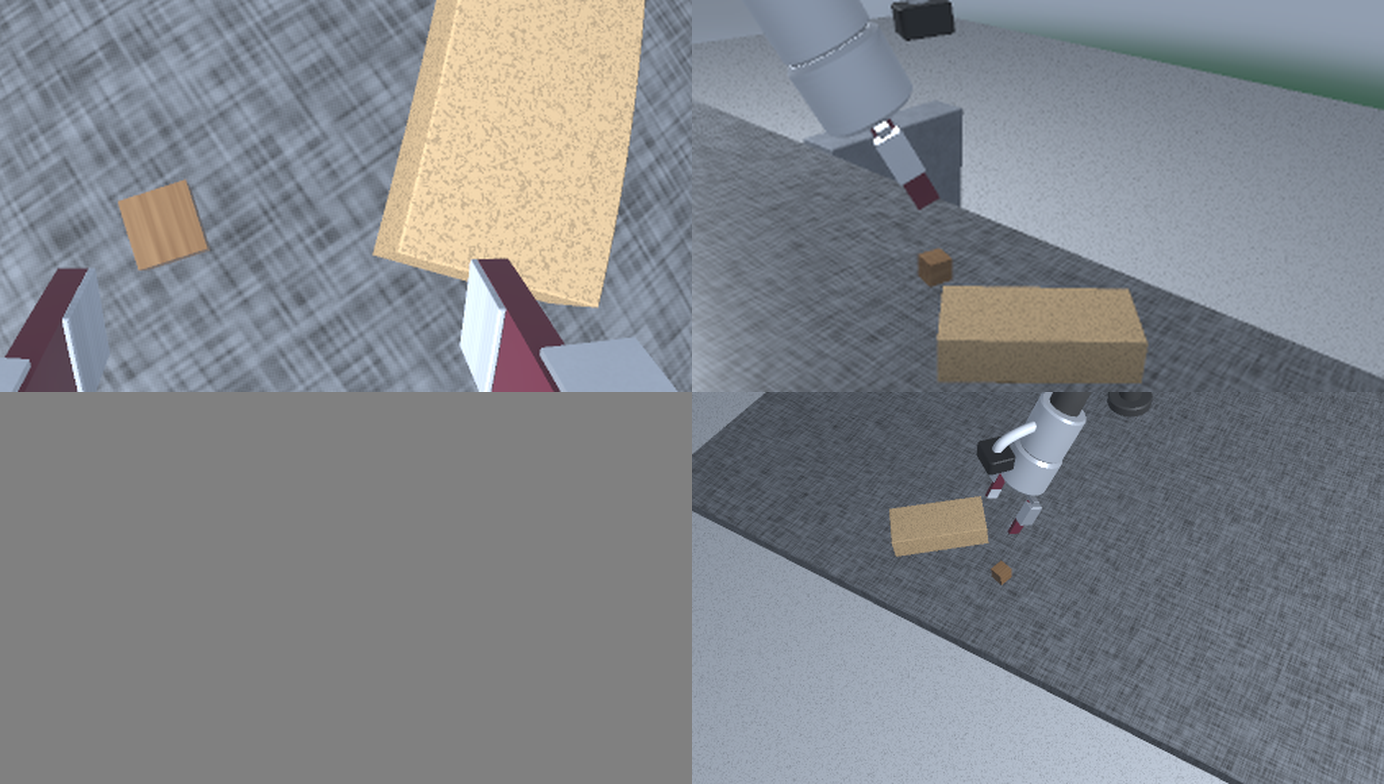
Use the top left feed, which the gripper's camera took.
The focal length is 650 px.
[request] Checking: how far is the block at pixel (165, 225) from my camera right now, in m?
[reply] 0.204
[request] What depth does the camera see the box at pixel (525, 86) at, in m?
[reply] 0.212
[request] How far do you reckon the box at pixel (525, 86) is from the block at pixel (165, 225), in m?
[reply] 0.128
[request] Not the pixel distance, the real one: how far is the spot at pixel (212, 121) from the spot at pixel (590, 299), in m?
[reply] 0.148
